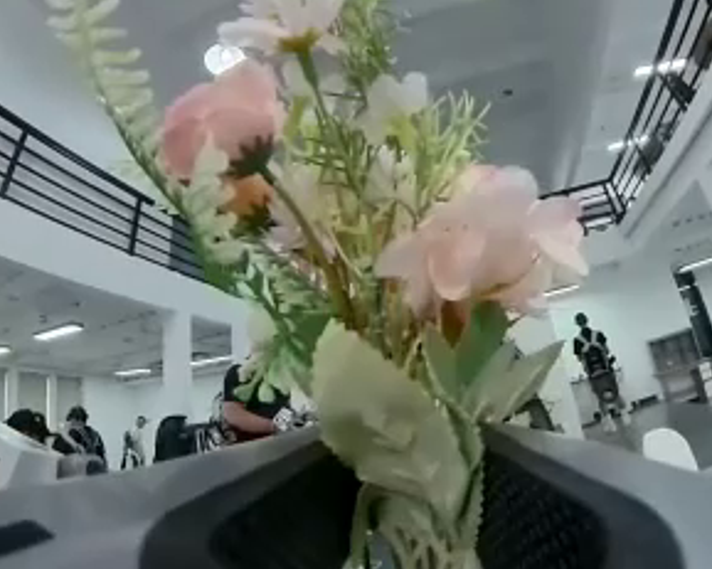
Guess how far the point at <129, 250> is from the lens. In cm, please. roughly 392.8 centimetres
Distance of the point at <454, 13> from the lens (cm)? roughly 435.0 centimetres
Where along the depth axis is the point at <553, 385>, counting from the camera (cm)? roughly 321.8 centimetres
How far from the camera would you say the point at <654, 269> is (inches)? roughly 200.4 inches
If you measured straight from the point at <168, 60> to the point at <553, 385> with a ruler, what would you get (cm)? roughly 644.1 centimetres
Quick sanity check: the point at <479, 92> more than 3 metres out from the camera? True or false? true
